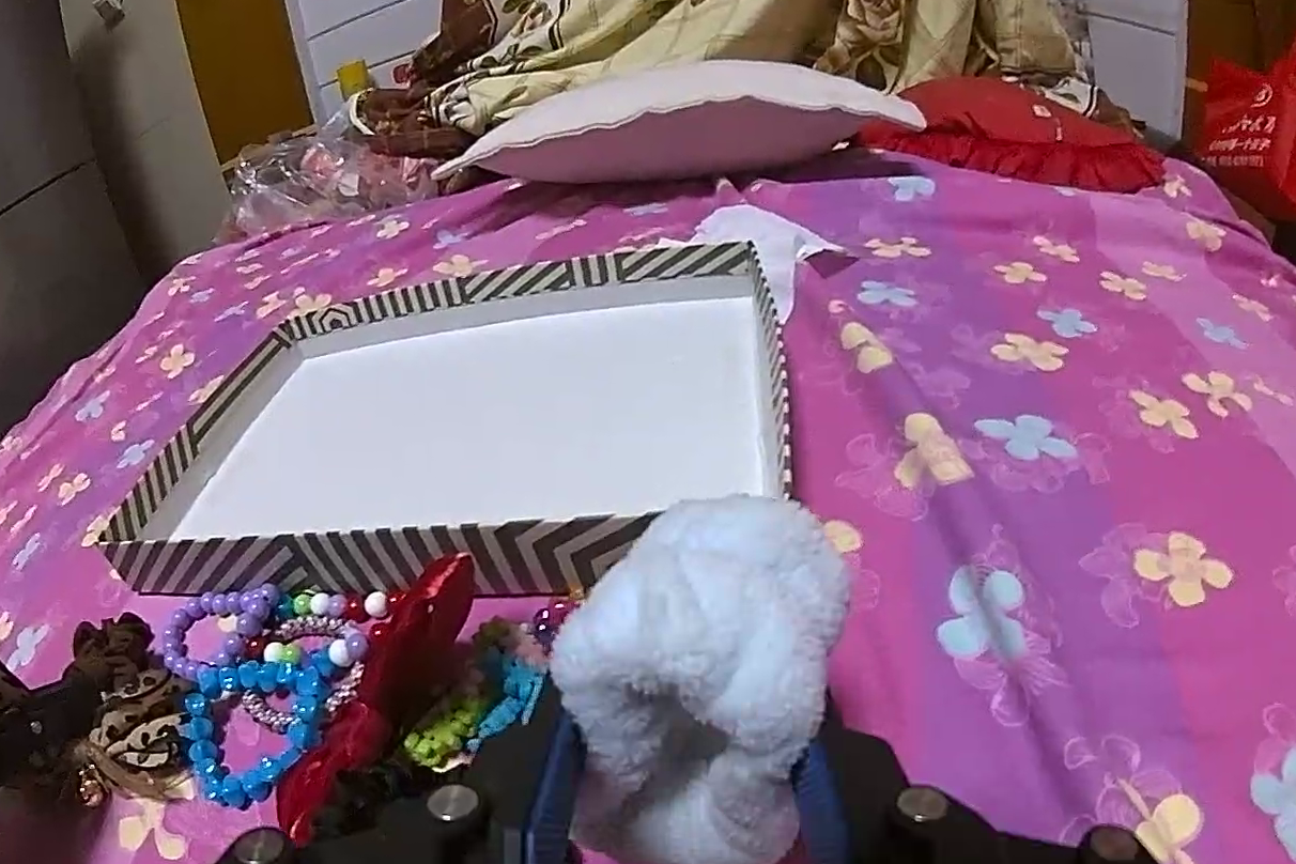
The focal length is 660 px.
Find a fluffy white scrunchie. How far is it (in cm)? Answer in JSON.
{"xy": [692, 664], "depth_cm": 9.1}
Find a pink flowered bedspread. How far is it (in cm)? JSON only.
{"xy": [1178, 577], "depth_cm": 19.1}
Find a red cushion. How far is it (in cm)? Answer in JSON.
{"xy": [983, 123], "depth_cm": 54.4}
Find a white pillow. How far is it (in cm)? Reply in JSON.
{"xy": [721, 113], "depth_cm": 48.1}
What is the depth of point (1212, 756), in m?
0.14
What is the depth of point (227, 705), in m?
0.20
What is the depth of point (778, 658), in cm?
9.2
